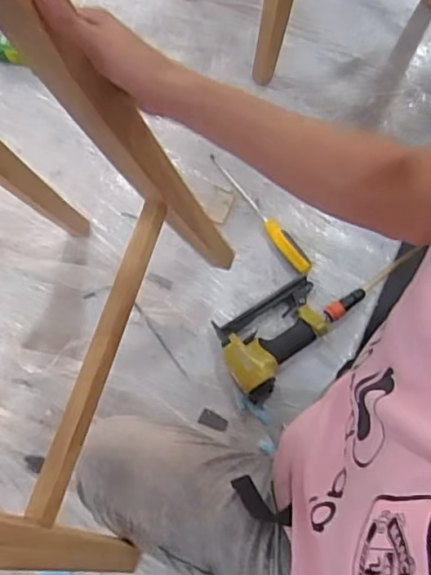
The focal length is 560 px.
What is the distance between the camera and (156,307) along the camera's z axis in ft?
3.061

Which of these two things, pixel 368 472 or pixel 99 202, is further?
pixel 99 202

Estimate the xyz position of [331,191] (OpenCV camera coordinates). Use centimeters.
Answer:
(10.3, -8.5, 48.8)

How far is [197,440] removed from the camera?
73.7cm

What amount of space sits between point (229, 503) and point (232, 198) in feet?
1.812

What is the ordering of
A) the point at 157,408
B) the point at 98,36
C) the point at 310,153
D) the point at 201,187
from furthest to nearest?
the point at 201,187, the point at 157,408, the point at 310,153, the point at 98,36

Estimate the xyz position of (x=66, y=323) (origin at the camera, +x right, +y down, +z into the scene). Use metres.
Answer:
(-0.246, 0.057, 0.930)

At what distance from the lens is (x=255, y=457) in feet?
2.262

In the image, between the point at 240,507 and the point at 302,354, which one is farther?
the point at 302,354

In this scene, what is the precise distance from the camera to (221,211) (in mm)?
997

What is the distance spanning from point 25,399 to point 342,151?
2.115ft

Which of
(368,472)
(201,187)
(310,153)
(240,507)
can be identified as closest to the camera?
(368,472)

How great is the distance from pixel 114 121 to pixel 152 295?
1.473ft

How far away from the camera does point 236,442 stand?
2.882 feet

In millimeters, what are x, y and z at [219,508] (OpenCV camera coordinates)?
(4, 237, 622)

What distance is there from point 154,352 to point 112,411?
11.1 cm

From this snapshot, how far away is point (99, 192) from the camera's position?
1015 millimetres

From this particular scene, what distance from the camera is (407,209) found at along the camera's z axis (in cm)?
46.7

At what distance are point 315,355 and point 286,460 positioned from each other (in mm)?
317

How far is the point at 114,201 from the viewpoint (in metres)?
1.012

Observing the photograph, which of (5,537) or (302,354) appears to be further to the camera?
(302,354)

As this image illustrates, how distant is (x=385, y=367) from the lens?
37.0 cm

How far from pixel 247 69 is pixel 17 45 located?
28.05 inches
